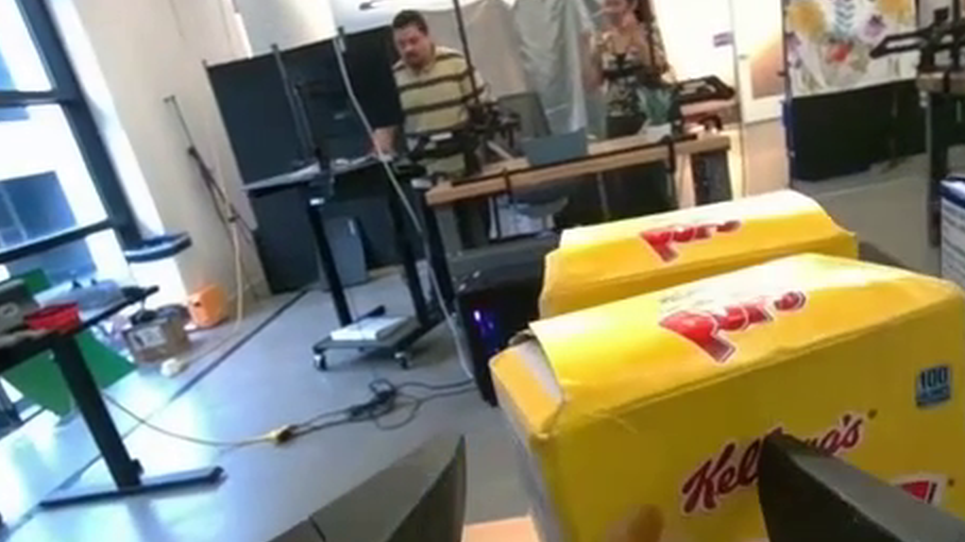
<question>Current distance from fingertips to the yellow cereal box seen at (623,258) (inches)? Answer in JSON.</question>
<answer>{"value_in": 2.7}</answer>
